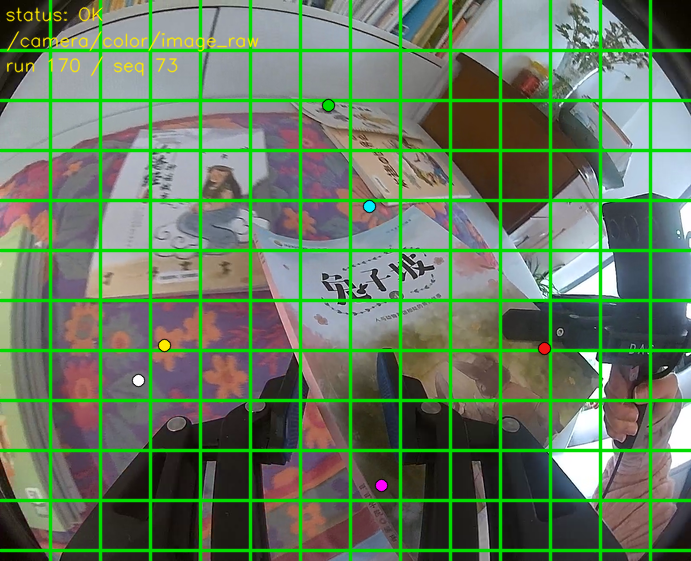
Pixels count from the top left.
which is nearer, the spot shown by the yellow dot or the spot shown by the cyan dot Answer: the spot shown by the yellow dot
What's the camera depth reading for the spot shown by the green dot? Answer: 411 mm
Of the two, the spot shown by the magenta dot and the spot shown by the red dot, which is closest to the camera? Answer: the spot shown by the magenta dot
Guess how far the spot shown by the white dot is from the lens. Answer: 130 mm
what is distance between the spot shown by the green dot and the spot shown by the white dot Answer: 504 mm
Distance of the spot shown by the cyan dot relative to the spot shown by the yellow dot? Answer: 248 mm
